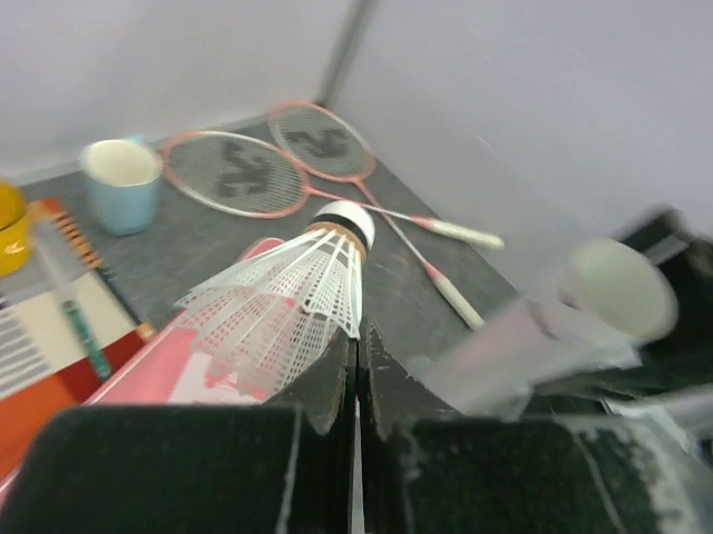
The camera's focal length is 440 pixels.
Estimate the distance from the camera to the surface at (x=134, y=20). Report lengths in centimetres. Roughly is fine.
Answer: About 57 centimeters
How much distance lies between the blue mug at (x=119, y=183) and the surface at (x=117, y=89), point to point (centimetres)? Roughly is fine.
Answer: About 18 centimeters
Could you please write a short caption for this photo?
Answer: A black gripper holds a white shuttlecock near two badminton rackets and a light blue cup.
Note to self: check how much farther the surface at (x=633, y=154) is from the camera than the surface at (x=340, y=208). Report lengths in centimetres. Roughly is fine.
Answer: About 49 centimeters
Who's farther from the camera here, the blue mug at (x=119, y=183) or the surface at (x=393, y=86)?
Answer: The surface at (x=393, y=86)
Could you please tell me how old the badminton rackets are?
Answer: I'm sorry, but I can't tell the age of the rackets from this photo.
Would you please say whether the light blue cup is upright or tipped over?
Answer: The light blue cup is standing upright.
